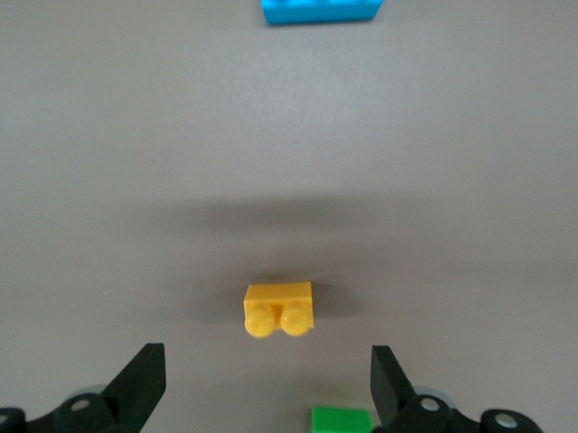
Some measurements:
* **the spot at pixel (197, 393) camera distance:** 0.386 m
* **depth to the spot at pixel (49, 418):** 0.105 m
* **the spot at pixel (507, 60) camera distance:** 0.307 m
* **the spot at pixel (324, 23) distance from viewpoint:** 0.300 m
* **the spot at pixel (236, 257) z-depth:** 0.350 m
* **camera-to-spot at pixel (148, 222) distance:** 0.342 m
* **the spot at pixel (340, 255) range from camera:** 0.349 m
